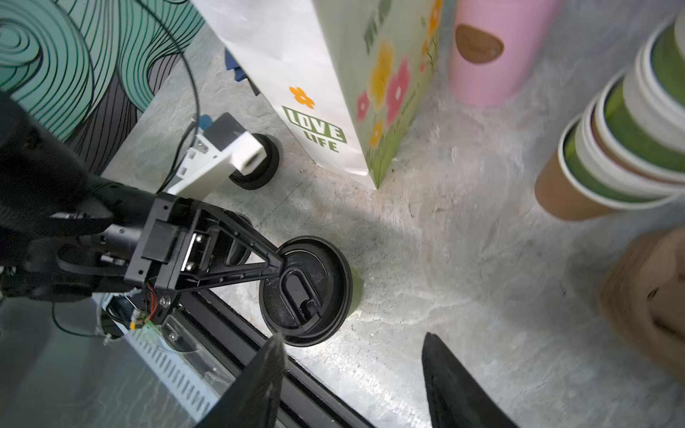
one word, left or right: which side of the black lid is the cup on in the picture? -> Right.
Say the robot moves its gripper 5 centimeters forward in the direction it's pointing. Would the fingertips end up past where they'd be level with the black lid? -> No.
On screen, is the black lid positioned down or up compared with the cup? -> Down.
